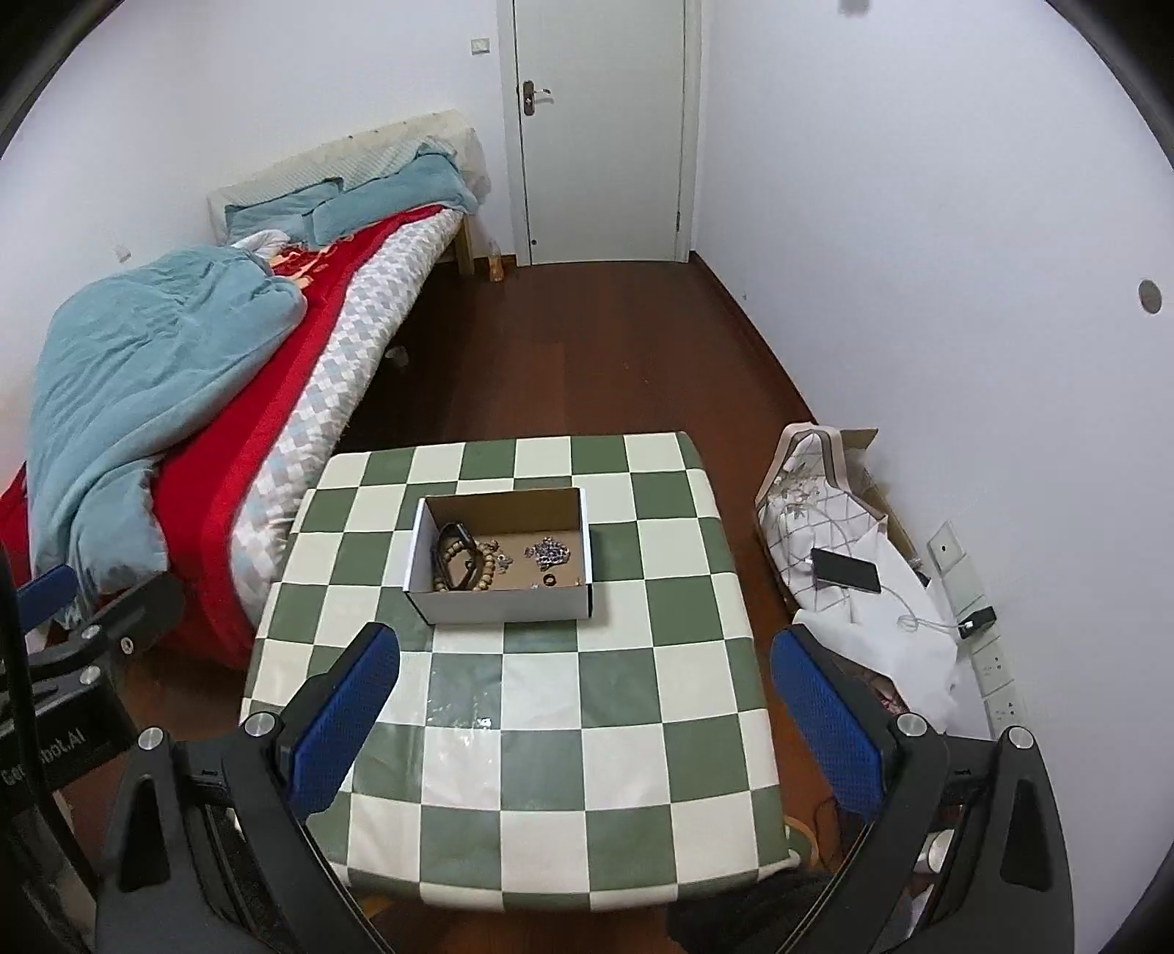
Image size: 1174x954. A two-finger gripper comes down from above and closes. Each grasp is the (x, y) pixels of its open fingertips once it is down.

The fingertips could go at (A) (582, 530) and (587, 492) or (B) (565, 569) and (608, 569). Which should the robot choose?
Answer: B

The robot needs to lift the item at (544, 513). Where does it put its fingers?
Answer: [[561, 551], [610, 547]]

